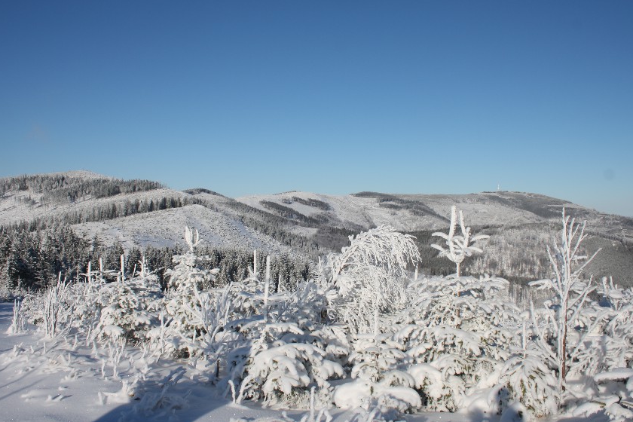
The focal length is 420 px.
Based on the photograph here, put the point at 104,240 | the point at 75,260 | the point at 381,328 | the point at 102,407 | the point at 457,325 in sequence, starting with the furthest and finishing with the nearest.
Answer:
the point at 104,240 → the point at 75,260 → the point at 381,328 → the point at 457,325 → the point at 102,407

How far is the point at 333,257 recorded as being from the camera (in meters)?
14.7

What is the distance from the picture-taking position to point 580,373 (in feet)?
29.7

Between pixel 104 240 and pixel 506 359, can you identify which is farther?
pixel 104 240

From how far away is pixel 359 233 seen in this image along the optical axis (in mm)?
14609

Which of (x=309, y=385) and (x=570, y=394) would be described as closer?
(x=570, y=394)

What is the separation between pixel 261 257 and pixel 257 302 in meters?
64.3

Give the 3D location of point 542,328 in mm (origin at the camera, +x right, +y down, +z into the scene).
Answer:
(5356, 2774, 9900)

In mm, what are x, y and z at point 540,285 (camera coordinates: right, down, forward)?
(4898, 1626, 9112)

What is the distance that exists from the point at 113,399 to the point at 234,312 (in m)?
5.02

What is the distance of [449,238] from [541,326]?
136 inches

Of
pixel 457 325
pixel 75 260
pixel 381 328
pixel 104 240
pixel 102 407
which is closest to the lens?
pixel 102 407

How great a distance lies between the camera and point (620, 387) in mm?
7883

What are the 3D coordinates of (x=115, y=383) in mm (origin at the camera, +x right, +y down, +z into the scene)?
(-4260, 3658, 9039)

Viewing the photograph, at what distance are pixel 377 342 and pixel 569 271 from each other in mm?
4112

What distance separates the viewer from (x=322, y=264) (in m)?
14.8

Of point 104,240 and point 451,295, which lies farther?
point 104,240

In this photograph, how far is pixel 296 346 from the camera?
8698mm

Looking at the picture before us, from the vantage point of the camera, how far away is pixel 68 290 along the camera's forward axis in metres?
20.6

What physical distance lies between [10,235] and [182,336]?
54.1m

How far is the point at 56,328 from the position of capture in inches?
568

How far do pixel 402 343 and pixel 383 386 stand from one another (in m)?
1.85

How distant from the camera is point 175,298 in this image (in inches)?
511
